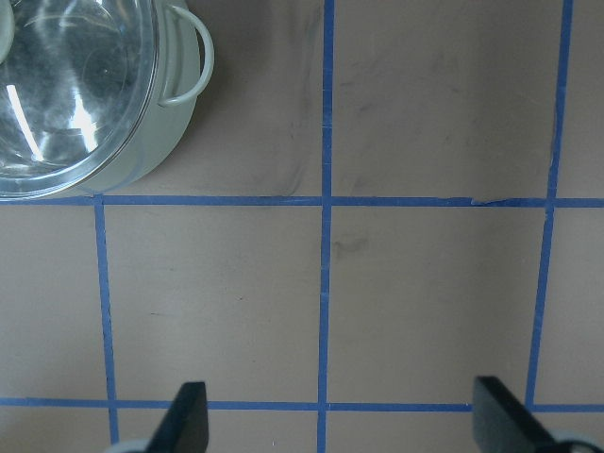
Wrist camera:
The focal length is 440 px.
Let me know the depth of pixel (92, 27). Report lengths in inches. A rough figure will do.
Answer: It's 15 in away.
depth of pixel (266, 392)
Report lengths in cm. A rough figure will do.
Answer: Maybe 50 cm.
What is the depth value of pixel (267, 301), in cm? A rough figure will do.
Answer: About 48 cm from the camera.
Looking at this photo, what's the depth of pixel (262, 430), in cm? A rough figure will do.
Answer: It's about 51 cm away.
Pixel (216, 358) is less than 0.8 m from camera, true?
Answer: Yes.
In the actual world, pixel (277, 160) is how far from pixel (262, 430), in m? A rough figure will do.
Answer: Estimated: 0.31 m.
